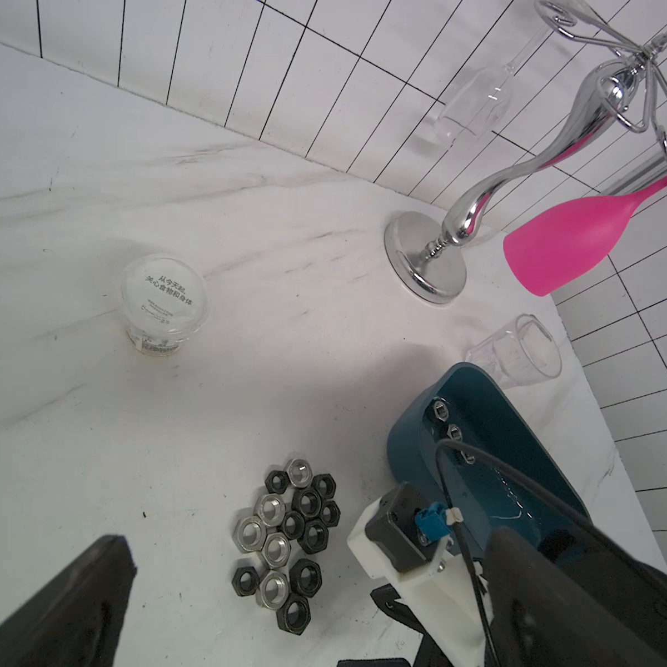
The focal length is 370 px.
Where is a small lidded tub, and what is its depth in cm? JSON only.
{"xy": [163, 299], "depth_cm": 29.3}
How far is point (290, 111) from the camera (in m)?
0.510
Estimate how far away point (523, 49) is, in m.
0.482
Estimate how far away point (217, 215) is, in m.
0.429
